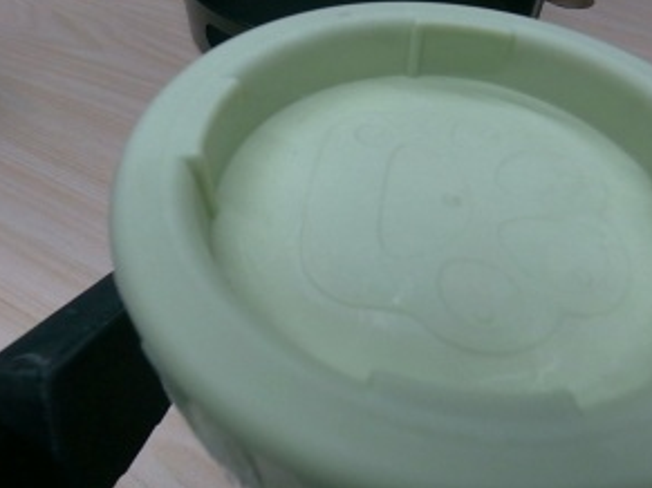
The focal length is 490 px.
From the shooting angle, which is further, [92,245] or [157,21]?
[157,21]

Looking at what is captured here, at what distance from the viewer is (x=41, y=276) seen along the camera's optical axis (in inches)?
8.54

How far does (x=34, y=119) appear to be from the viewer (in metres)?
0.287

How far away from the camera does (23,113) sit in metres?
0.291

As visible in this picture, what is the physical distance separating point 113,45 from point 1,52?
0.067 meters

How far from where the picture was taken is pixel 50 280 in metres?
0.215

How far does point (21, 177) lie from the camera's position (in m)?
0.256

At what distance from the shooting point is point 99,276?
21.6 cm

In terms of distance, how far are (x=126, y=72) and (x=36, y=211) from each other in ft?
0.391

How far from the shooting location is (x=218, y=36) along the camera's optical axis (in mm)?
299

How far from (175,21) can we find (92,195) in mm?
178

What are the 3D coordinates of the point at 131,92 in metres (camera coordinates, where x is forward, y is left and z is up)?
(0.302, 0.115, 0.090)

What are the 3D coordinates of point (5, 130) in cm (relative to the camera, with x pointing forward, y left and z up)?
(28.1, 17.1, 6.1)

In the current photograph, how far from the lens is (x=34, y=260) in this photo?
222 mm

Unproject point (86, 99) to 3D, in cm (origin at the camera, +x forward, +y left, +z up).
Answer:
(29.9, 13.8, 8.5)

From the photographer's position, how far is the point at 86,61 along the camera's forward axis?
32.5 centimetres

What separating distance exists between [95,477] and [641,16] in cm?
48.5

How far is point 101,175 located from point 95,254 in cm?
5.2
